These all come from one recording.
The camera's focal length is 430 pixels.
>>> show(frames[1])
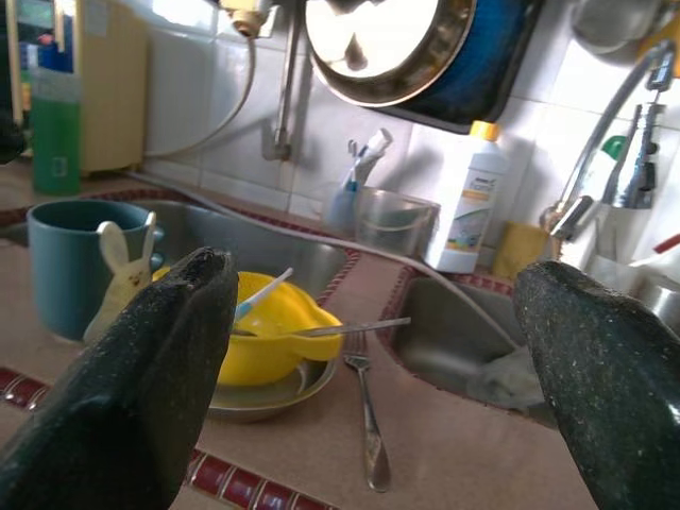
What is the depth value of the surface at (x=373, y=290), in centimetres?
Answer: 53.8 centimeters
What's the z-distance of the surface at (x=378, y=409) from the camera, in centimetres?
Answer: 32.3 centimeters
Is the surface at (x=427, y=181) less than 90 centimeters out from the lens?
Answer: yes
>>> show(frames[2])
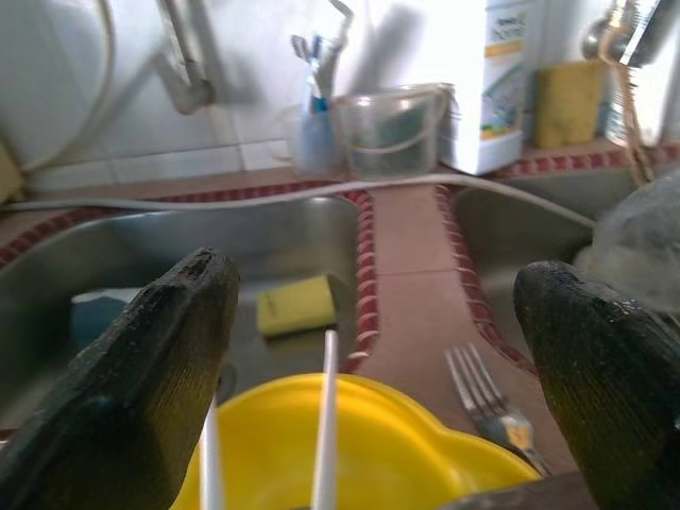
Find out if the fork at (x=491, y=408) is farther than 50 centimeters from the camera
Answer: no
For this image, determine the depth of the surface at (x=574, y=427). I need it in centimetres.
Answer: 8.0 centimeters
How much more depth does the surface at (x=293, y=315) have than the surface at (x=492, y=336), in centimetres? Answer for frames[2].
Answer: 25.1 centimeters
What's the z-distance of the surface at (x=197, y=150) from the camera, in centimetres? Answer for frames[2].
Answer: 57.5 centimeters
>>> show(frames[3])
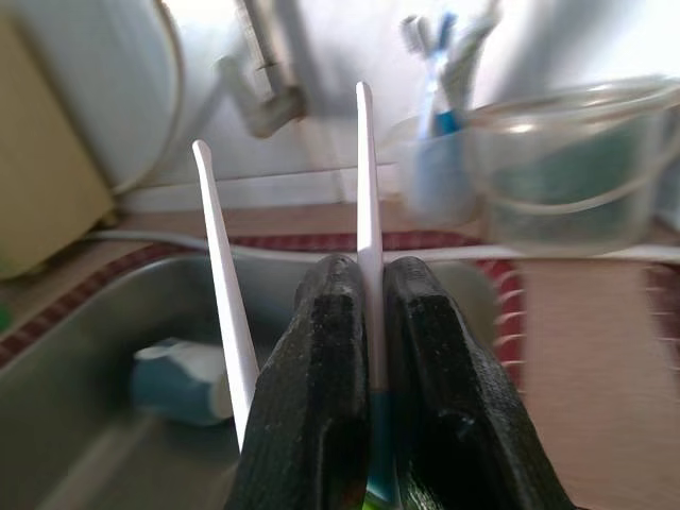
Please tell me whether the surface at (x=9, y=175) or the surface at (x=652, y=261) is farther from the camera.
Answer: the surface at (x=9, y=175)
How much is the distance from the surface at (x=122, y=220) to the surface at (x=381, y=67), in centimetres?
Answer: 38.7 centimeters
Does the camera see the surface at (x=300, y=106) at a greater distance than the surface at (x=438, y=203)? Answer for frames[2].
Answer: yes
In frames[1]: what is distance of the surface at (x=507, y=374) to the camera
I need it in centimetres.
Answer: 59.6 centimeters
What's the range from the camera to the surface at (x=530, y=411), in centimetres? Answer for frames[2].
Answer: 21.6 centimeters
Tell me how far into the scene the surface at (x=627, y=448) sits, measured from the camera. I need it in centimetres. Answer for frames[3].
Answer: 17.2 centimeters
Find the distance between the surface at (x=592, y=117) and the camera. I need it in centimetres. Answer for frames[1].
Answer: 63.4 centimeters
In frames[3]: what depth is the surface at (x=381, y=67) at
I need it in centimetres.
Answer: 36.2 centimeters
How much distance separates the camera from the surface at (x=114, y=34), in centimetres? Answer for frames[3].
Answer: 43.9 centimeters
